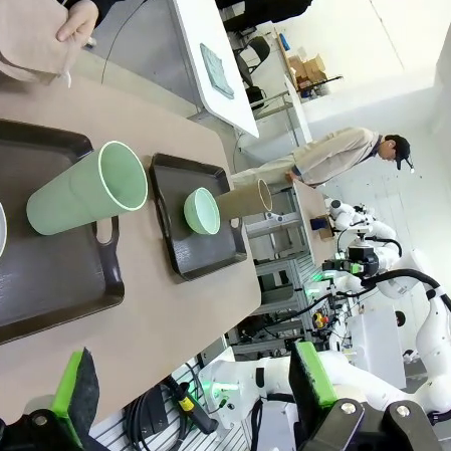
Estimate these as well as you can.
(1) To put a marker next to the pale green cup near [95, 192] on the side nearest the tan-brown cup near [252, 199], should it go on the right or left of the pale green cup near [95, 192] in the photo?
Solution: right
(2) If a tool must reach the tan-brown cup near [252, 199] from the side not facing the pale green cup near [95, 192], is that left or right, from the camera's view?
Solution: right
